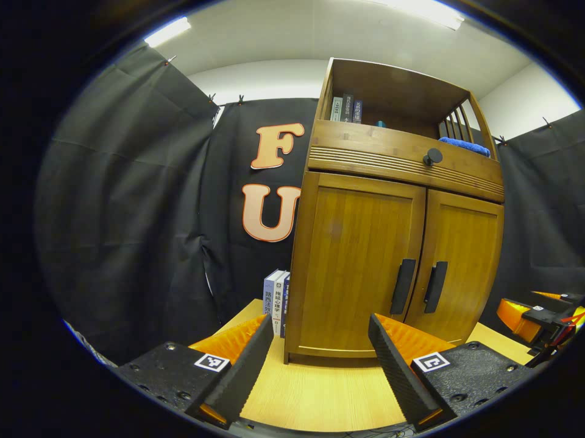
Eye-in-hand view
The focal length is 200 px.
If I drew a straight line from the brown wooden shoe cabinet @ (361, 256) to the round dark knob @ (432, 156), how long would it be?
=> approx. 28.7 cm
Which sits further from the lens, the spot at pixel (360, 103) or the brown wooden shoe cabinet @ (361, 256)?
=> the spot at pixel (360, 103)
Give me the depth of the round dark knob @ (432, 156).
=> approx. 31.1 cm
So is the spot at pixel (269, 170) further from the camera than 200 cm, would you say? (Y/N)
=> N
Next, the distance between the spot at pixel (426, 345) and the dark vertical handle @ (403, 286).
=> approx. 28.8 cm
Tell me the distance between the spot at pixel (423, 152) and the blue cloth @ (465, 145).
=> approx. 19.5 cm
